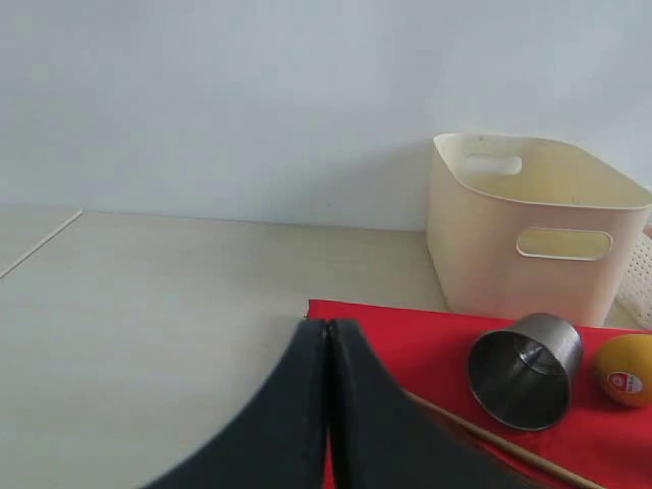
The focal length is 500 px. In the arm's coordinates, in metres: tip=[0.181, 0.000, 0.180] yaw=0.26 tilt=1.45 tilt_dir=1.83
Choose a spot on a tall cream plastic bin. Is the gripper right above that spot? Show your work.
Tall cream plastic bin: pixel (535, 223)
Where the gripper would land: below the picture
Error right in the picture ≈ 0.182 m
Error up in the picture ≈ 0.289 m
Picture right, in the arm's axes = (cos(yaw), sin(yaw)) = (cos(0.26), sin(0.26)) = (0.966, 0.257)
Picture up, in the arm's axes = (-sin(yaw), cos(yaw)) = (-0.257, 0.966)
Move = error right · picture right + error up · picture up = 0.182 · (0.966, 0.257) + 0.289 · (-0.257, 0.966) = (0.102, 0.326) m
Target = tip + move = (0.181, 0.000) + (0.102, 0.326) = (0.283, 0.326) m
Length of the move = √(0.102² + 0.326²) = 0.342 m
Lined up (within 0.02 m)? 0.342 ≥ 0.02, so no
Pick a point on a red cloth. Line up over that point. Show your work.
Red cloth: pixel (601, 442)
Where the gripper would land: below the picture
Error right in the picture ≈ 0.205 m
Error up in the picture ≈ 0.153 m
Picture right, in the arm's axes = (cos(yaw), sin(yaw)) = (cos(0.26), sin(0.26)) = (0.966, 0.257)
Picture up, in the arm's axes = (-sin(yaw), cos(yaw)) = (-0.257, 0.966)
Move = error right · picture right + error up · picture up = 0.205 · (0.966, 0.257) + 0.153 · (-0.257, 0.966) = (0.159, 0.200) m
Target = tip + move = (0.181, 0.000) + (0.159, 0.200) = (0.340, 0.200) m
Length of the move = √(0.159² + 0.200²) = 0.256 m
Lined up before the move (within 0.02 m)? 0.256 ≥ 0.02, so no
